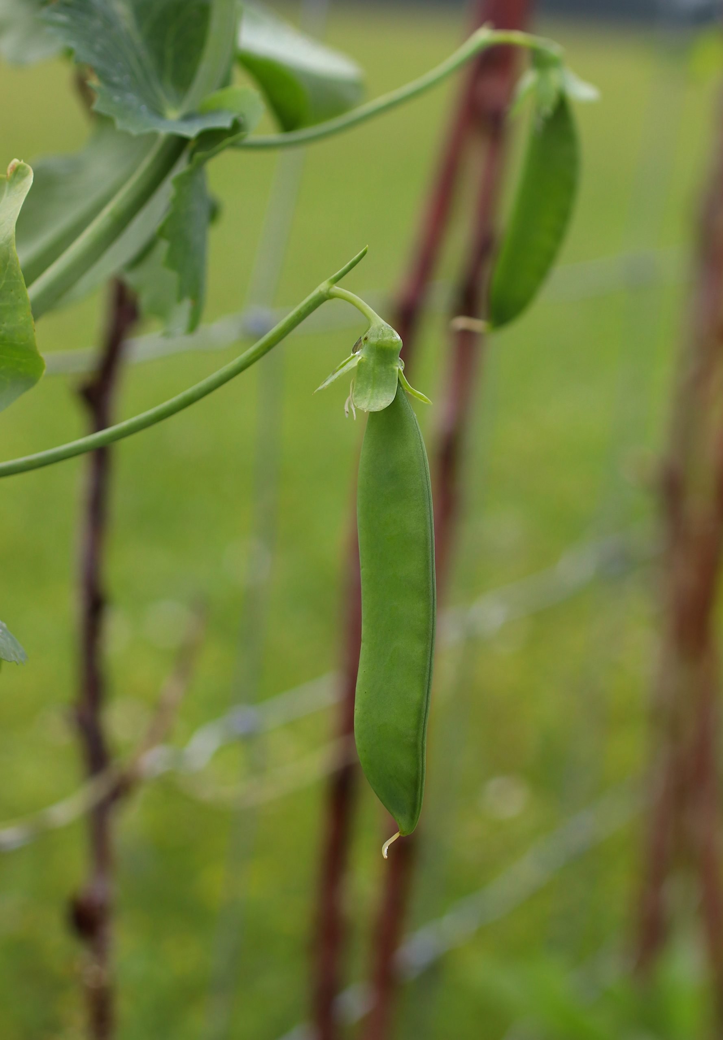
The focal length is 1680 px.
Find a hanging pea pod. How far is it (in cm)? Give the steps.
Location: (393, 571)
Endpoints: (356, 296), (385, 854)
Size in the image = √((385 − 356)² + (854 − 296)²) = 559 px
Actual size ≈ 8.1 cm
Depth = focal length × actual size / size in the image = 1680 × 8.1 / 559 = 24.3 cm
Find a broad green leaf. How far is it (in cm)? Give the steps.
Location: (187, 226)
Endpoints: (158, 315), (237, 88)
Size in the image = √((237 − 158)² + (315 − 88)²) = 240 px
Actual size ≈ 4.0 cm
Depth = focal length × actual size / size in the image = 1680 × 4.0 / 240 = 28.0 cm
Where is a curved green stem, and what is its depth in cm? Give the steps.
Location: (408, 88)
Endpoints: (242, 148), (552, 42)
Size in the image = √((552 − 242)² + (148 − 42)²) = 328 px
Actual size ≈ 5.5 cm
Depth = focal length × actual size / size in the image = 1680 × 5.5 / 328 = 28.2 cm
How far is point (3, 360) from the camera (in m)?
0.252
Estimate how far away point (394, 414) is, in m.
0.241
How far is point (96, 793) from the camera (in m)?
0.385
